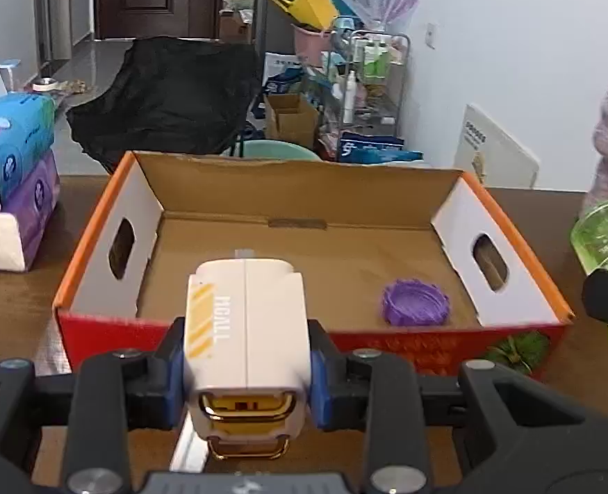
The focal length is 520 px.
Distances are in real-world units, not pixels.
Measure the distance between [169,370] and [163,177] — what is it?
394 mm

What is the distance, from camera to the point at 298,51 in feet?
8.786

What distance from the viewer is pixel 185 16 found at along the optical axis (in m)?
4.205

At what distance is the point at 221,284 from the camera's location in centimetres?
13.7

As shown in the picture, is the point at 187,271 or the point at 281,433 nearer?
the point at 281,433

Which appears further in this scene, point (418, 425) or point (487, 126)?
point (487, 126)

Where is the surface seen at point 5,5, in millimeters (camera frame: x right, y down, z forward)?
(-1633, -1323, 2299)

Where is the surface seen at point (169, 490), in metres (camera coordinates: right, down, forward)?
(-0.016, 0.031, 0.059)

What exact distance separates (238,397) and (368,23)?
7.254ft

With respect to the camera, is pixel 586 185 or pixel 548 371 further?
pixel 586 185

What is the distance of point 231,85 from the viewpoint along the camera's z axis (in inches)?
62.26

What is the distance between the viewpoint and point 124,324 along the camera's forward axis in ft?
0.902

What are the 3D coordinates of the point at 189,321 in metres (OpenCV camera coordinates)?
(-0.029, 0.019, 0.128)

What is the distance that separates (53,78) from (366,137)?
225.7 centimetres

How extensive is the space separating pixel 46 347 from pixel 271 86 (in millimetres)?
2501

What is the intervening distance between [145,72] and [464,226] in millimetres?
1432

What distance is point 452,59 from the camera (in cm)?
159.0

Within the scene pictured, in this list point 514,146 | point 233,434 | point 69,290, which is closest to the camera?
point 233,434

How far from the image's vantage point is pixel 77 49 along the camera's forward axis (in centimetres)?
372.7

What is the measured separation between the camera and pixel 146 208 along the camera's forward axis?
0.452 metres

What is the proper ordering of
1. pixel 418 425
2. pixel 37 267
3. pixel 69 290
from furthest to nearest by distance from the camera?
pixel 37 267, pixel 69 290, pixel 418 425

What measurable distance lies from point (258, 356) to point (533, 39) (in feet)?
4.163

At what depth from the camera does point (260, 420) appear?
0.127 meters
